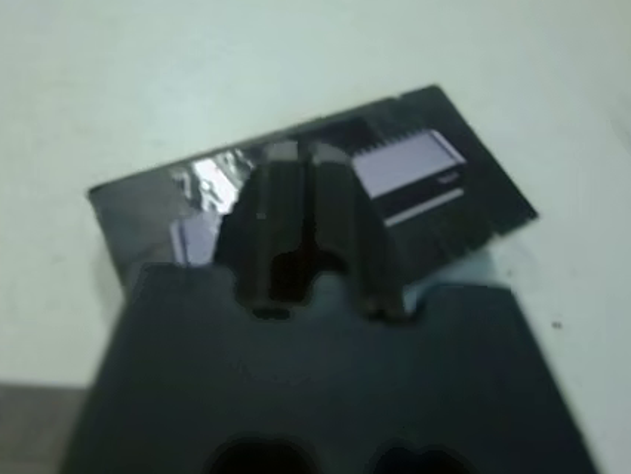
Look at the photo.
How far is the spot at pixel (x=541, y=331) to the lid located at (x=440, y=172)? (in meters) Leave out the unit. 0.06
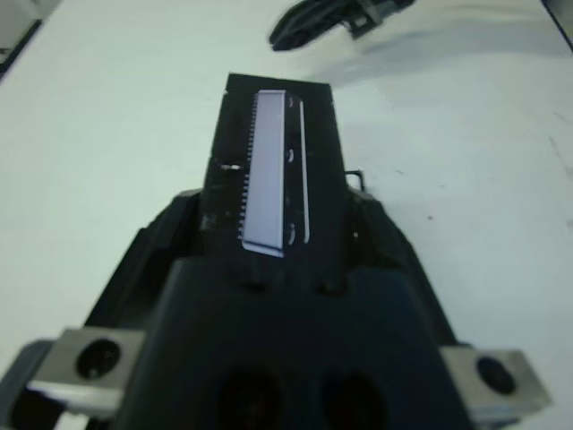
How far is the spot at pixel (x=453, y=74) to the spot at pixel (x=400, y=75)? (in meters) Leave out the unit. 0.05
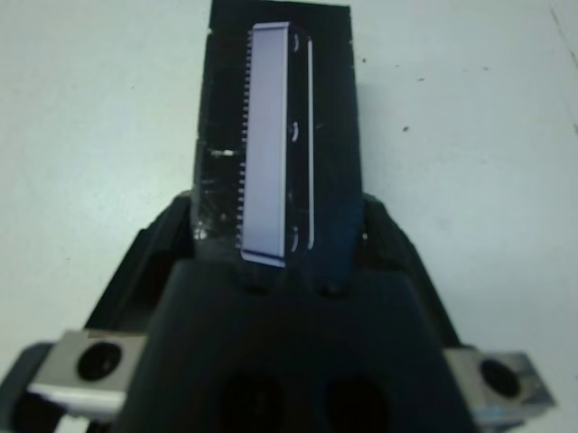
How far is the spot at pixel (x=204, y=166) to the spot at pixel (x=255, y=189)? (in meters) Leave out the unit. 0.02
